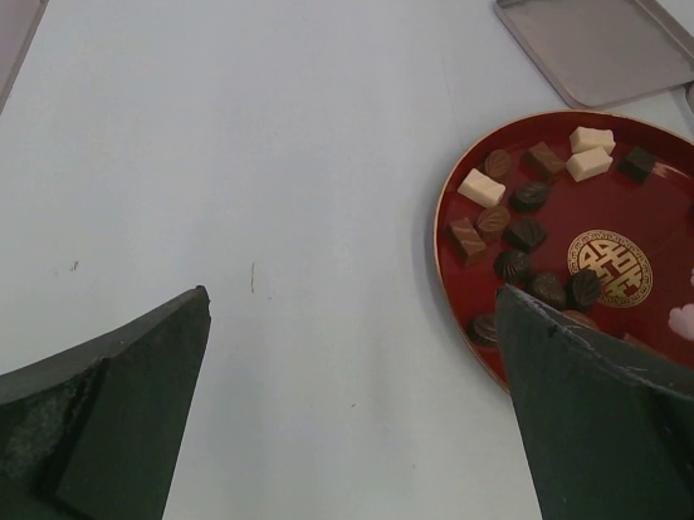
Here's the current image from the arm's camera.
**So in this frame, is the gripper off to the right or the left of the dark chocolate located at <528, 197>?**
left

**In this gripper-camera shot, is the red plate located at <666, 238> positioned within 30 cm of the fingertips, measured point to point?**
no

